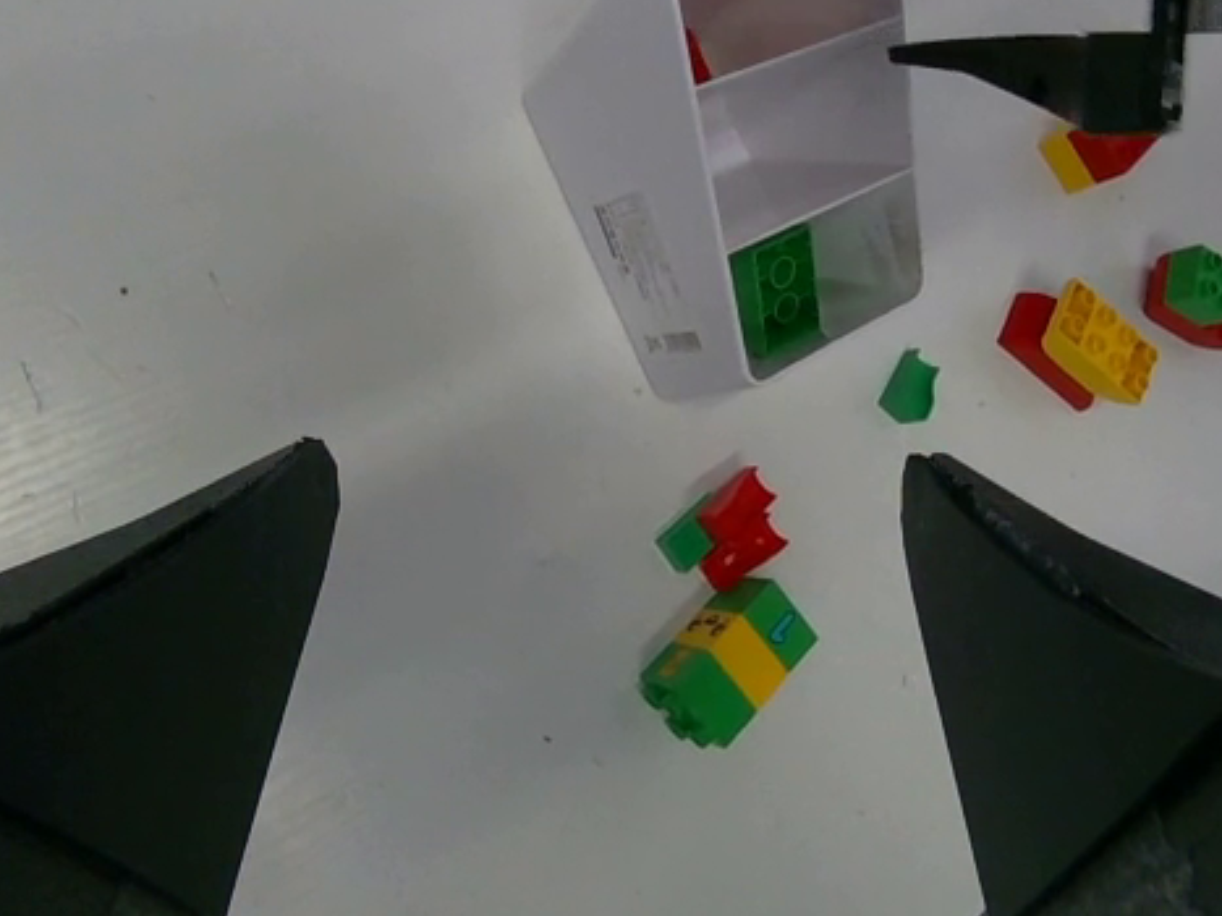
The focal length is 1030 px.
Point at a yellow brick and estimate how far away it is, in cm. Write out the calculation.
Location: (1092, 341)
Edges: (1073, 375), (1123, 322)
Size in pixels = sqrt((1123 - 1073)^2 + (375 - 322)^2) = 73 px
Real size: about 3.6 cm
Depth = focal length * real size / size in pixels = 1030 * 3.6 / 73 = 50.8 cm
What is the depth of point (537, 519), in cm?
39.0
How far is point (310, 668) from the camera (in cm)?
34.6
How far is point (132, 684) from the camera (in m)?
0.09
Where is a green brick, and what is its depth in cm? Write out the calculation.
Location: (1202, 286)
Edges: (1200, 323), (1206, 247)
Size in pixels = sqrt((1206 - 1200)^2 + (323 - 247)^2) = 76 px
Real size: about 4.0 cm
Depth = focal length * real size / size in pixels = 1030 * 4.0 / 76 = 54.2 cm
